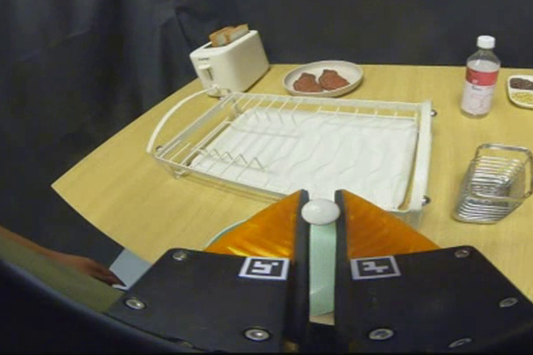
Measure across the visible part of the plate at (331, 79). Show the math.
Actual size ≈ 19.8 cm
Edge pixels: (284, 79), (361, 79)
Size in the image = 361 − 284 = 77 px
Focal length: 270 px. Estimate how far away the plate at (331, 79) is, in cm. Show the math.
Distance = focal length × actual size / size in the image = 270 × 19.8 / 77 = 69.4 cm
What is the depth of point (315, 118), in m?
0.541
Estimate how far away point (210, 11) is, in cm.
87.0
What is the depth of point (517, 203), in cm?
23.7
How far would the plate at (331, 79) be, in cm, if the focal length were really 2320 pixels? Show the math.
Distance = focal length × actual size / size in the image = 2320 × 19.8 / 77 = 596.6 cm
